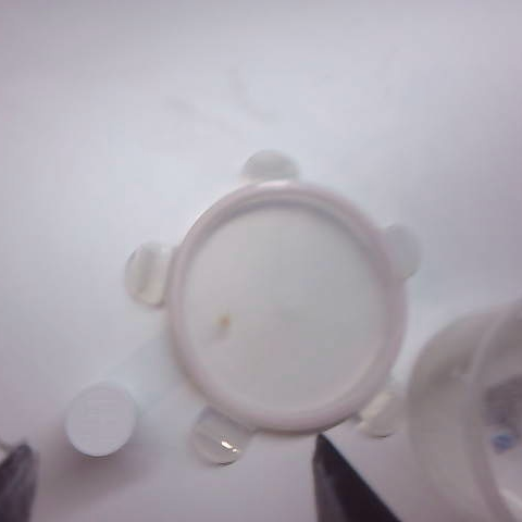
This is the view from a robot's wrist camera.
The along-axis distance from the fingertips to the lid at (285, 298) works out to 20 cm.
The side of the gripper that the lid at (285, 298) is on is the right.
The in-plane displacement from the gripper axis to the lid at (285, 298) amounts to 5 cm right and 10 cm down.
